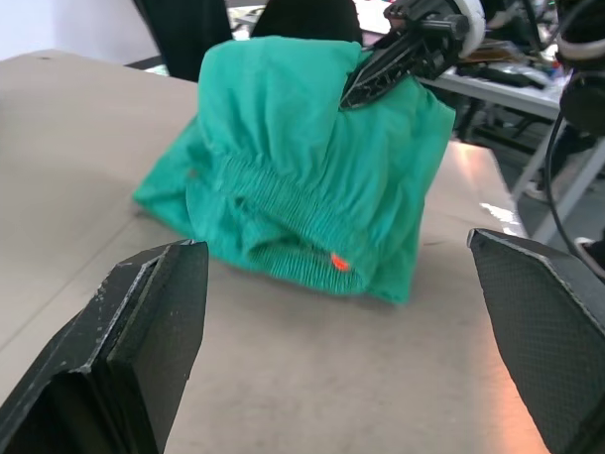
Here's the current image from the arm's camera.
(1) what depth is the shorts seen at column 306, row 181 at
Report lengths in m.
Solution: 0.274
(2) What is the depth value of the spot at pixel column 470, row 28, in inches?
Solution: 10.6
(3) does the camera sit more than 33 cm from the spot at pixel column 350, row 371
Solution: nope
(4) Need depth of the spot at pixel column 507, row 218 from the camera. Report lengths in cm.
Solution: 46.0
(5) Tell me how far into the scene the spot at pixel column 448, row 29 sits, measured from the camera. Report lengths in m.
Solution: 0.259
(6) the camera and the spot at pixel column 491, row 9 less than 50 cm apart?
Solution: yep
